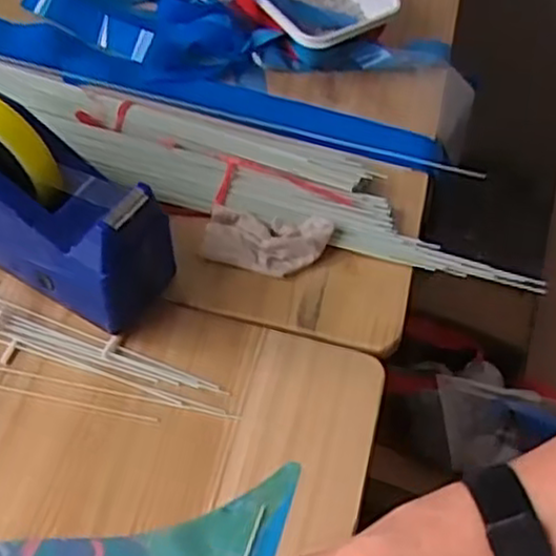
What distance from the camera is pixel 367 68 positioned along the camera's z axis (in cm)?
71.3

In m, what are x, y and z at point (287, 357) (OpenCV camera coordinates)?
(0.007, 0.055, 0.532)

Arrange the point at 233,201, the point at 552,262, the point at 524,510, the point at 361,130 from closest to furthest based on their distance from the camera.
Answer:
1. the point at 524,510
2. the point at 233,201
3. the point at 361,130
4. the point at 552,262

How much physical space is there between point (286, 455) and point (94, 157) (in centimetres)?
27.5

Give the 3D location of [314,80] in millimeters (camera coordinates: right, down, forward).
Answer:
(34, -182, 720)

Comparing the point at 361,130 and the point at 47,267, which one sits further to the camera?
the point at 361,130

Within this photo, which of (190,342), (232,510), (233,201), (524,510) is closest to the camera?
(524,510)

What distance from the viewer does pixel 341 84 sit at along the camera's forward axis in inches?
28.54

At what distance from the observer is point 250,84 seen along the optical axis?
673mm

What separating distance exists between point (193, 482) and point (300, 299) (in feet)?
0.495

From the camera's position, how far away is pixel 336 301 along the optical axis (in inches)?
21.68

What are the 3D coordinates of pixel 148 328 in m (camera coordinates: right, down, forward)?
(-0.089, 0.035, 0.534)

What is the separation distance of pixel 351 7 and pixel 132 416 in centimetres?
47.0

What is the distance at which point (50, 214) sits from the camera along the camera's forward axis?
482mm

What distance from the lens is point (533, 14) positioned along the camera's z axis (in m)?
1.269

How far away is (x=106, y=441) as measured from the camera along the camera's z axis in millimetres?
480

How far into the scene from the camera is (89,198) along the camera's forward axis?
47.8cm

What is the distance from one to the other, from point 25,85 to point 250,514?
0.392m

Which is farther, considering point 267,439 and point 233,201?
point 233,201

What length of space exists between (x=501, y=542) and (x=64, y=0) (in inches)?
23.27

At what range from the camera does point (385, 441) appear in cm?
71.9

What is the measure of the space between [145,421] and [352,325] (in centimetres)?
15.9
